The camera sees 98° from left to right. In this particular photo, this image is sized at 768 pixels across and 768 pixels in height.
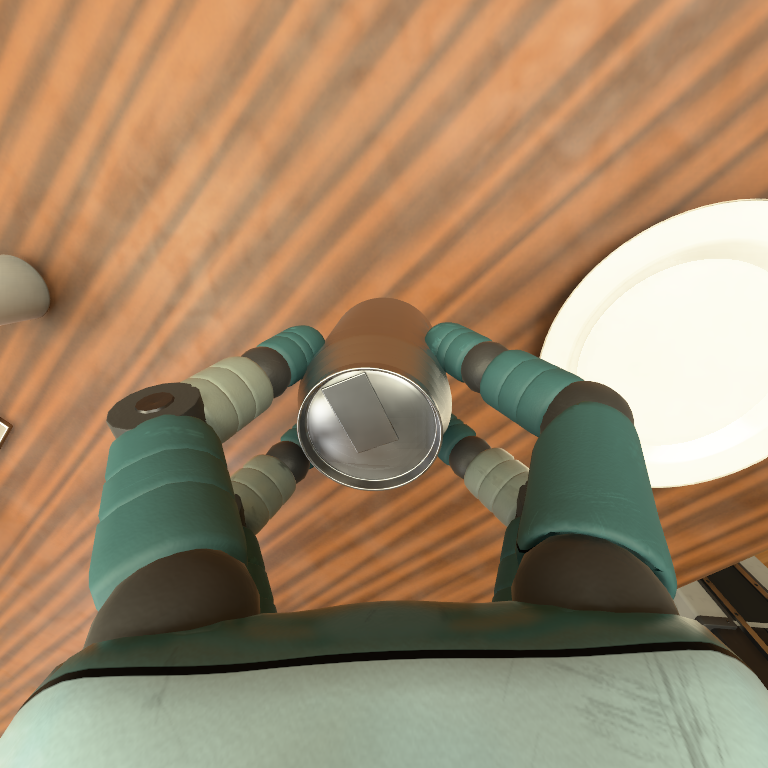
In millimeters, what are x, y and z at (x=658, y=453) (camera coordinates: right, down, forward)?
(251, 64, 306)

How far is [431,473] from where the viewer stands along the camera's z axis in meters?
0.35

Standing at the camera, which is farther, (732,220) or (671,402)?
(671,402)

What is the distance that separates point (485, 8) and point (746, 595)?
939 mm

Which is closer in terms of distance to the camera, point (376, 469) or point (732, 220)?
point (376, 469)

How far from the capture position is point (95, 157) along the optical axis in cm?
25.8

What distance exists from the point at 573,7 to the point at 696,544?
1.570 feet

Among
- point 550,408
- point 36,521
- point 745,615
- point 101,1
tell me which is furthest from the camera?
point 745,615

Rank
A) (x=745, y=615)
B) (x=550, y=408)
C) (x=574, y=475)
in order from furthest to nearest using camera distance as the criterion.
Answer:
(x=745, y=615) > (x=550, y=408) > (x=574, y=475)

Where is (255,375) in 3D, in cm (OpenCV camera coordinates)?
(-3.4, -0.2, 8.8)

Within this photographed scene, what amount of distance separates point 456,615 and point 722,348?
358 millimetres

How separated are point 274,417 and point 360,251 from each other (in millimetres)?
180

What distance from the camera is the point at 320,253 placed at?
0.27 meters

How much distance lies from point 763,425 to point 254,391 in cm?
40.6

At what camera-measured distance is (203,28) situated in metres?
0.22

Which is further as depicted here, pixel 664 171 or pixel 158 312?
pixel 158 312

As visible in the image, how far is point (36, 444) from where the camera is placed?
1.234 feet

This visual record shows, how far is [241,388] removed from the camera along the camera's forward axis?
0.274ft

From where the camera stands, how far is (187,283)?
29.0cm

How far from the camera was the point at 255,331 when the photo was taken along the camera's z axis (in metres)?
0.30

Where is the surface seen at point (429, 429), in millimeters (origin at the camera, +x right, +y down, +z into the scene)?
(14, 14, 99)

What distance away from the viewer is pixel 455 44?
0.21m

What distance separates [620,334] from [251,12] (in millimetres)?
348
